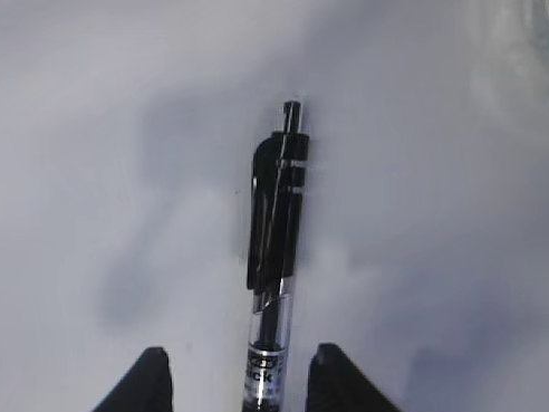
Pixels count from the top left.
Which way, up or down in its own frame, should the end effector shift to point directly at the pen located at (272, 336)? down
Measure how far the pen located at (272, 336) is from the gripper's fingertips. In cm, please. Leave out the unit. 4.9
